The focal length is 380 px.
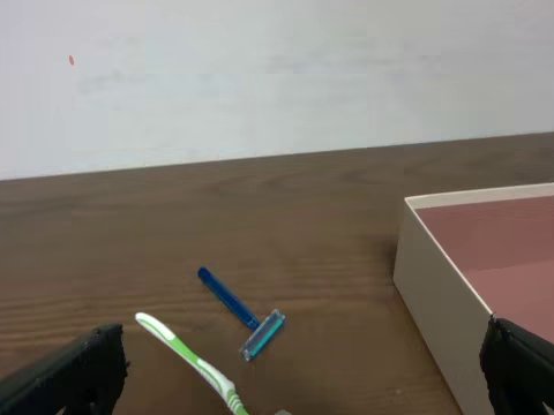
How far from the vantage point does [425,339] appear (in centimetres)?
28.7

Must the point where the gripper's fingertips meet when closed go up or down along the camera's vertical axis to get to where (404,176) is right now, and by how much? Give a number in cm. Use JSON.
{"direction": "up", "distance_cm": 7.8}

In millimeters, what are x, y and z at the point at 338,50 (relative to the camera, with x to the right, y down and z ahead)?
(91, -231, 545)

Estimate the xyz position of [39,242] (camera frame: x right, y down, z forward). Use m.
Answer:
(-0.272, 0.040, 0.442)

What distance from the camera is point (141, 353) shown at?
0.986 ft

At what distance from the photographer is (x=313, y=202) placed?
0.487m

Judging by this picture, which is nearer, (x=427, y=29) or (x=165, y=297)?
(x=165, y=297)

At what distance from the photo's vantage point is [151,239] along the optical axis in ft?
1.427

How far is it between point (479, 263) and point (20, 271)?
0.465 m

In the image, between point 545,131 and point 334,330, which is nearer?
point 334,330

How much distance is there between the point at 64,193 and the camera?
0.544m

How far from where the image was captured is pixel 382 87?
0.581 metres

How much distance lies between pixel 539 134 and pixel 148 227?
2.221 ft

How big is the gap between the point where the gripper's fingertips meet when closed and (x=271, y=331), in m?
0.217

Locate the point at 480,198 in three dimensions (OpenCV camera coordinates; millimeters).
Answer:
(176, -7, 313)

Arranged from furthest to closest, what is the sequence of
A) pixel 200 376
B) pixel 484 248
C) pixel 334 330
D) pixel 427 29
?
1. pixel 427 29
2. pixel 484 248
3. pixel 334 330
4. pixel 200 376

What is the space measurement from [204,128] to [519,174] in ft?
1.557

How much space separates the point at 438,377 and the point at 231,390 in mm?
149

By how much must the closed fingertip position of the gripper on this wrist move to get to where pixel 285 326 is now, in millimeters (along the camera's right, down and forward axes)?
(3, 67, 220)

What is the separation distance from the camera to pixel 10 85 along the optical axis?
0.526m

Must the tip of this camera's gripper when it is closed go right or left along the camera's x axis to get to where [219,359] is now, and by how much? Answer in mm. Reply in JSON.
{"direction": "left", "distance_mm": 48}

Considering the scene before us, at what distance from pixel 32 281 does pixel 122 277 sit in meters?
0.089

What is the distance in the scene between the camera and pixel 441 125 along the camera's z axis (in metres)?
0.626

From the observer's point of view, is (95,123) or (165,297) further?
(95,123)

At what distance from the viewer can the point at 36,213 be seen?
1.631ft

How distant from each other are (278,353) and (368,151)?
415 millimetres

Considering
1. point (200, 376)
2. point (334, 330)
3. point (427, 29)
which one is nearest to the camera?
point (200, 376)
